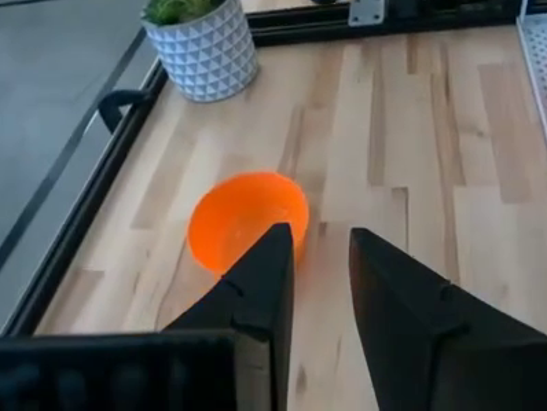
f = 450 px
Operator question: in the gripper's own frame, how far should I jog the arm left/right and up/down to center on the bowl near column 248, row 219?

left by 5 centimeters, down by 16 centimeters

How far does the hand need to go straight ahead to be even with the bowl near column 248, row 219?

33 centimeters

